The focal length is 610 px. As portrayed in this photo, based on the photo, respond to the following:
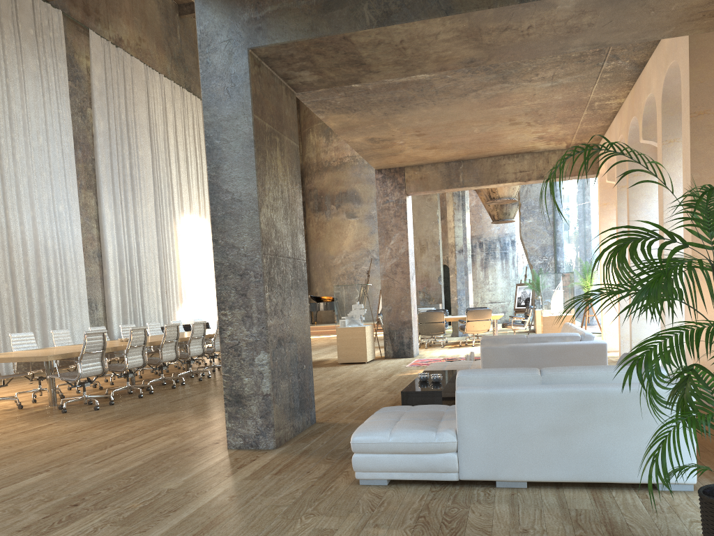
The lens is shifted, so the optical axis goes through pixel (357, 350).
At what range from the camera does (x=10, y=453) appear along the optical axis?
18.3 feet

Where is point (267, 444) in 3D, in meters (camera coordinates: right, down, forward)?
(-0.76, 0.79, 5.18)

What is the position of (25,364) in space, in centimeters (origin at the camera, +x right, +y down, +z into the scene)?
(-497, 21, 918)

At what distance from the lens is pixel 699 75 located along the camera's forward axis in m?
5.69

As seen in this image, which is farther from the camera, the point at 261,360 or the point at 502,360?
the point at 502,360

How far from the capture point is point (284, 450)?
5.10 meters

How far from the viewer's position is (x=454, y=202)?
59.2ft

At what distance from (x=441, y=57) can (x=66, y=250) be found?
12276mm

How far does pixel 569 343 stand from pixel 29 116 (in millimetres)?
13168

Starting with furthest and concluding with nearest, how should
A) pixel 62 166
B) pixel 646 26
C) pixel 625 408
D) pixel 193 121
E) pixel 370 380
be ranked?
pixel 193 121
pixel 62 166
pixel 370 380
pixel 646 26
pixel 625 408

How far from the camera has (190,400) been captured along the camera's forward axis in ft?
27.1

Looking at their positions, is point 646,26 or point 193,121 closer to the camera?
point 646,26

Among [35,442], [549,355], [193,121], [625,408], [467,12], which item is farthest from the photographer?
[193,121]

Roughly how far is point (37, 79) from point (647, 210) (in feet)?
43.9

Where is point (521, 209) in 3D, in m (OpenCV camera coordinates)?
(4.81, -4.15, 17.95)

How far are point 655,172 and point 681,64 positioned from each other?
435 centimetres

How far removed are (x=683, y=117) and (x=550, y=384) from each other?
3.85 metres

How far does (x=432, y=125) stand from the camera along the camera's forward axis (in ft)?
31.2

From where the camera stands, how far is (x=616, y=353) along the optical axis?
11.2 metres

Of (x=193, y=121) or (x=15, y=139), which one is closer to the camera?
(x=15, y=139)

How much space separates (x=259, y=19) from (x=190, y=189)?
55.2ft

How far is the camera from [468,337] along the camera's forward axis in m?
16.0

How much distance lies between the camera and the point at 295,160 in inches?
233
